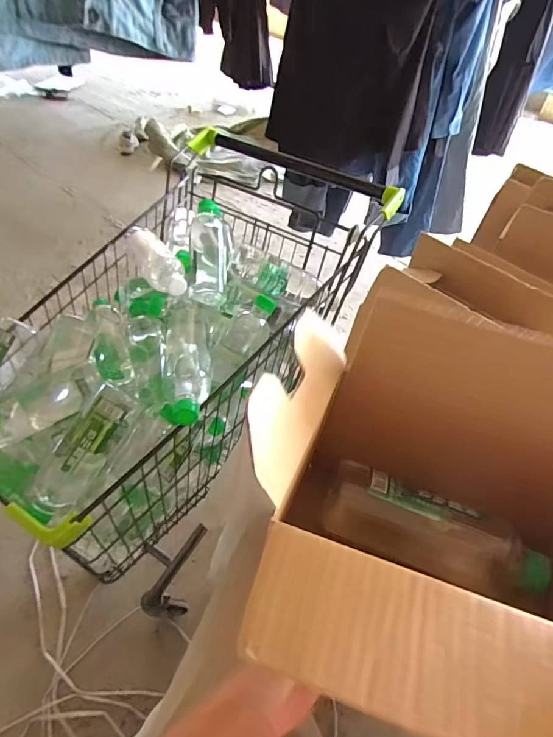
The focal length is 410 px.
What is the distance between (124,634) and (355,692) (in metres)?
1.114

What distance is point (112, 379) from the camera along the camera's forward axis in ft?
2.233

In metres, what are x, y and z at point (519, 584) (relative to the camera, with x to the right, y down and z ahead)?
(0.201, 0.178, 0.339)

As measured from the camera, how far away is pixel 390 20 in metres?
1.167

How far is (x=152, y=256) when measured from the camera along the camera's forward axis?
678 mm

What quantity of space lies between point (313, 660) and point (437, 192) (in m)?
1.821

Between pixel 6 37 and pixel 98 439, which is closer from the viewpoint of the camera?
pixel 98 439

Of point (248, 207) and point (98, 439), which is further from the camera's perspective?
point (248, 207)

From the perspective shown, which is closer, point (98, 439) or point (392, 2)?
point (98, 439)

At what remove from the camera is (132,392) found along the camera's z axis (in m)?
0.656

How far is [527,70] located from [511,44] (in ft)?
0.543

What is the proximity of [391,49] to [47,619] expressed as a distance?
6.107 feet

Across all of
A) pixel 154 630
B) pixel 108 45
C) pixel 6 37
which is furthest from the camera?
pixel 154 630

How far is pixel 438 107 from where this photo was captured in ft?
4.541

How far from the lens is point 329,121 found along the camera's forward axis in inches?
57.31

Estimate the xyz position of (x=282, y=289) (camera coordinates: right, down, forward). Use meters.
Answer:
(0.011, -0.145, 0.755)

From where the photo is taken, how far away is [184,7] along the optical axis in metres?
0.762

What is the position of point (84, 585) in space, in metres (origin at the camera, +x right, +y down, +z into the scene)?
(-0.522, 0.590, 1.115)

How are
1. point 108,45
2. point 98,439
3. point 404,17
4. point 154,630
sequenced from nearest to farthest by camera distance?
point 98,439
point 108,45
point 154,630
point 404,17

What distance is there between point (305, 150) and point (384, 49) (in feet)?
1.333

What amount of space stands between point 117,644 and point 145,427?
78.3cm

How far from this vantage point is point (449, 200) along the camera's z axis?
1.766 metres

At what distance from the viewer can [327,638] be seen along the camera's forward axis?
0.186m
